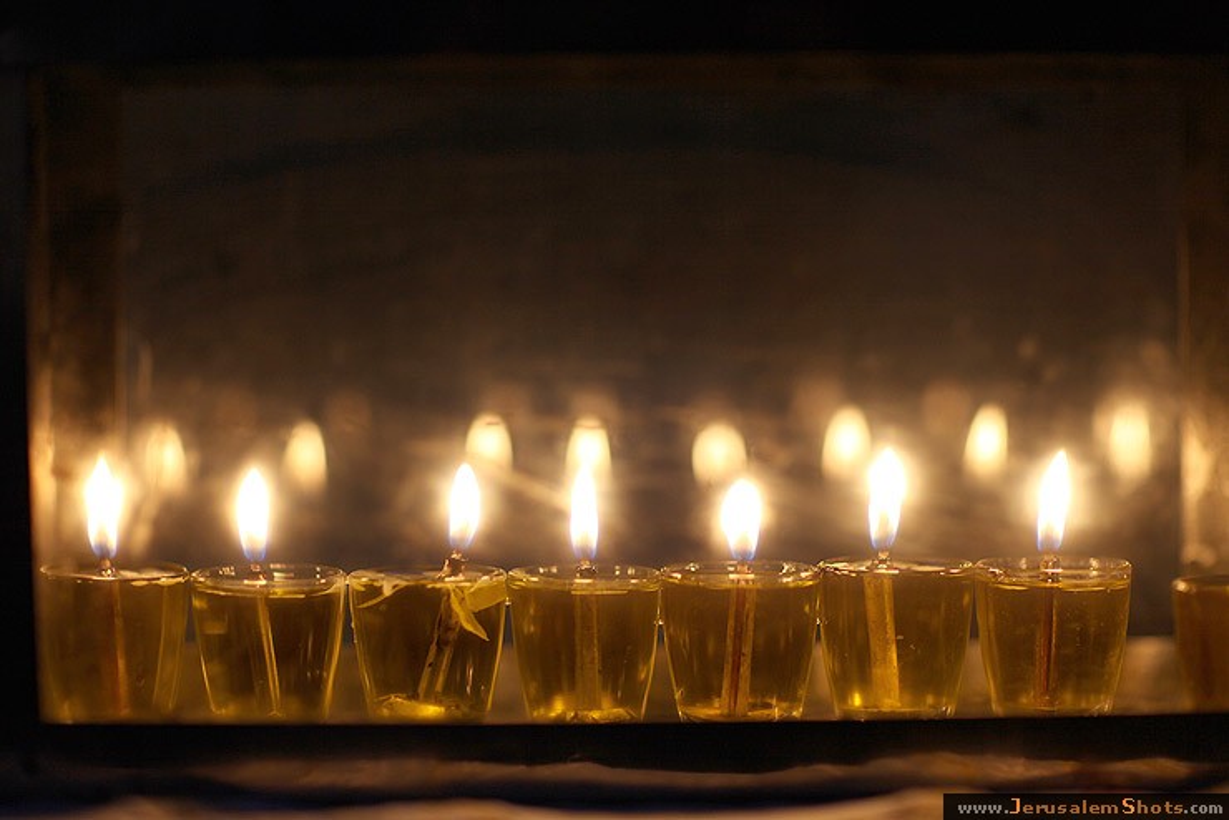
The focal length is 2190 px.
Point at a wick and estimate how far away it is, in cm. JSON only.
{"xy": [1048, 628], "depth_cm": 58.7}
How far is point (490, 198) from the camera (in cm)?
68.6
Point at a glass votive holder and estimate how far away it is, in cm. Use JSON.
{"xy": [739, 638], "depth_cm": 58.1}
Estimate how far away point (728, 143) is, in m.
0.69
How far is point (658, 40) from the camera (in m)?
0.55
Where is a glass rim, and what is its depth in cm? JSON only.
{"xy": [425, 573], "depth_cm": 59.6}
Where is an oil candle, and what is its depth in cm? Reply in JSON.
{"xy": [892, 618], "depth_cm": 58.9}
